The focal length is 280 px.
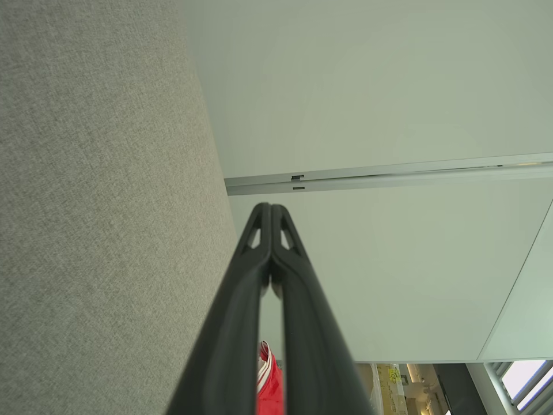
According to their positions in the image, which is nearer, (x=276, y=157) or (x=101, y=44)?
(x=101, y=44)

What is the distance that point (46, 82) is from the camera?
14.3cm

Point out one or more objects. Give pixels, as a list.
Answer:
- garment (269,388)

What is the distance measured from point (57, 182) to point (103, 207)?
38mm

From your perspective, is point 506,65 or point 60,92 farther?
point 506,65

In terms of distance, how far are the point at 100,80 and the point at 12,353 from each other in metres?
0.168

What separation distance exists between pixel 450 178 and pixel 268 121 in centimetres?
50.9

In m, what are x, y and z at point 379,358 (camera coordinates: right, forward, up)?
(0.462, 1.301, -0.677)

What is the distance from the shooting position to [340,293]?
107.4cm

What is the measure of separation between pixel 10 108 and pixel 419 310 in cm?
123.9

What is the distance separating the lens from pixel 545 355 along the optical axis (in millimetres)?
1200

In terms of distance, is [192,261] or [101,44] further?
[192,261]

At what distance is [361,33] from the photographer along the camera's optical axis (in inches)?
22.77

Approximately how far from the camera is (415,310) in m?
1.083

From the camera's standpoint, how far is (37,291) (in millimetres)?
139

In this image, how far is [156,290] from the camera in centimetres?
24.2

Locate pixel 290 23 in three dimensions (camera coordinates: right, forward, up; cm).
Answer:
(2.9, 57.4, 37.7)

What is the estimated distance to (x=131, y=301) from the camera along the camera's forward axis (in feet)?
0.684
